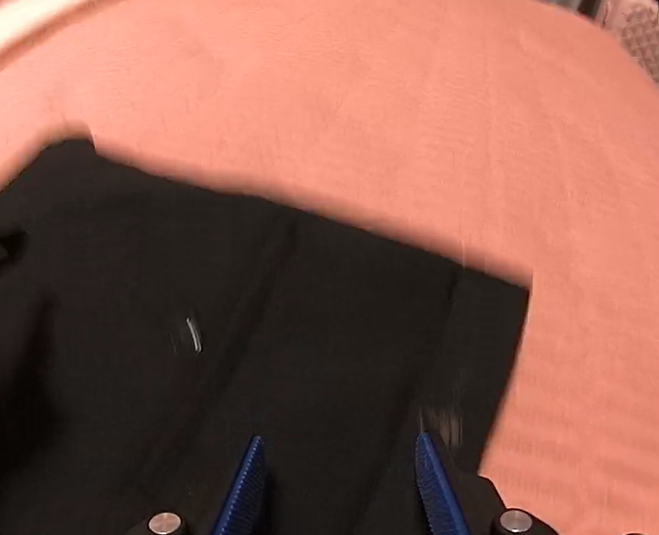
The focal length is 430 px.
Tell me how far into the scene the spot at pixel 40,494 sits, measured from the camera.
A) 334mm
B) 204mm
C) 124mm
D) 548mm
C) 124mm
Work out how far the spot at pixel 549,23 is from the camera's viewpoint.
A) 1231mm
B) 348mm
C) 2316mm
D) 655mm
D) 655mm
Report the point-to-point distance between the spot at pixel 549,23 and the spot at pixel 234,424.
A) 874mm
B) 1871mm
A) 874mm
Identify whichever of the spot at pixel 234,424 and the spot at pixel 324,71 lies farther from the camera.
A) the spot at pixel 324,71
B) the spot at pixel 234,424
A) the spot at pixel 324,71
